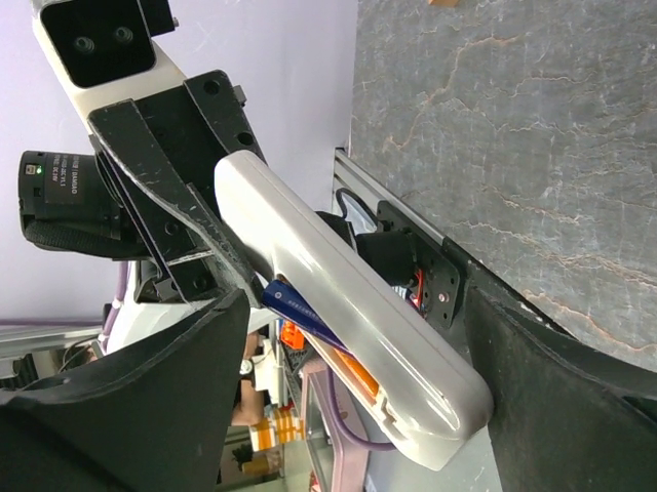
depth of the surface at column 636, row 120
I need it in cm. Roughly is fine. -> 23cm
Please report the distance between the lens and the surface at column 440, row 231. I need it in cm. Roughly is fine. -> 45cm
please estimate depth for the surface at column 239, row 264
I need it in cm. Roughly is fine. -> 17cm
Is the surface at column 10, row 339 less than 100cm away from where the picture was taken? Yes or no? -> Yes
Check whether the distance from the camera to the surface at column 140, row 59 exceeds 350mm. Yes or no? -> No
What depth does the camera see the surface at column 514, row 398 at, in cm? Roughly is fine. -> 10cm
